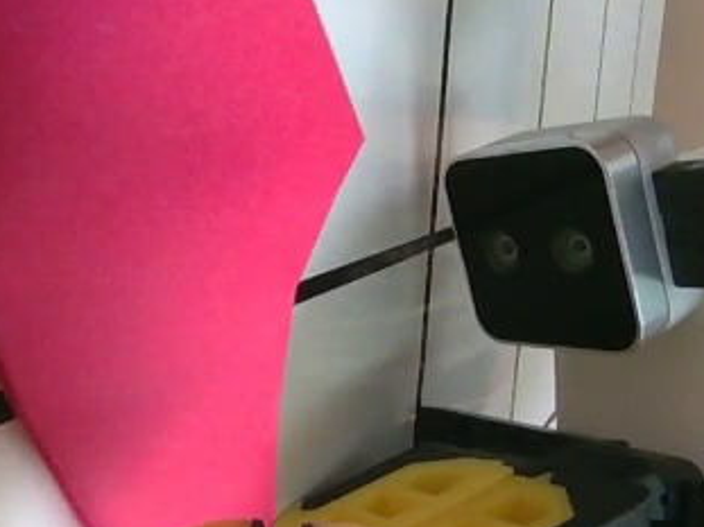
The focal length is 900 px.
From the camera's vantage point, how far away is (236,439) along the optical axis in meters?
0.136

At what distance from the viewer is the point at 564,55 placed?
1.059 ft

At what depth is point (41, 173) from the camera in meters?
0.092

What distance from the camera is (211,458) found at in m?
0.131

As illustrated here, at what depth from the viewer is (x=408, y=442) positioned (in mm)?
225

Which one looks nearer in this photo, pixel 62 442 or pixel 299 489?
pixel 62 442

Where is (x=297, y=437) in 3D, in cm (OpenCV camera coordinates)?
(-1.0, 3.2, 16.5)

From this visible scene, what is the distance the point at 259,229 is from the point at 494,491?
0.067m

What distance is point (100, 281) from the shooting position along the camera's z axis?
102 millimetres

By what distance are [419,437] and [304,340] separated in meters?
0.066

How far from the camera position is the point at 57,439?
0.334 feet

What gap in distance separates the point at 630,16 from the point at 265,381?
36.7cm

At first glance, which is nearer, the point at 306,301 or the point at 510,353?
the point at 306,301

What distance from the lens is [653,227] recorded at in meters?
0.171

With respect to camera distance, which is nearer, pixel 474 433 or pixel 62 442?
pixel 62 442

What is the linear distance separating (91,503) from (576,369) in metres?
0.122

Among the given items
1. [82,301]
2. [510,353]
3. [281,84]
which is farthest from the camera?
[510,353]

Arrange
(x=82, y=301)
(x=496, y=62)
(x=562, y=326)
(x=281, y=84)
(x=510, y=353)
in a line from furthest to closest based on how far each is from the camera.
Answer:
(x=510, y=353) → (x=496, y=62) → (x=562, y=326) → (x=281, y=84) → (x=82, y=301)

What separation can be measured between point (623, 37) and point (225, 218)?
35.6 cm

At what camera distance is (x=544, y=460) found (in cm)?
17.2

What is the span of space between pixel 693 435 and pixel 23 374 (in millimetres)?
138

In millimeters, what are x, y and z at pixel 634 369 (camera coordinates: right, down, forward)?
(58, 22, 191)

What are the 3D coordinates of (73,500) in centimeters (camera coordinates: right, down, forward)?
(-3.4, 2.9, 10.7)
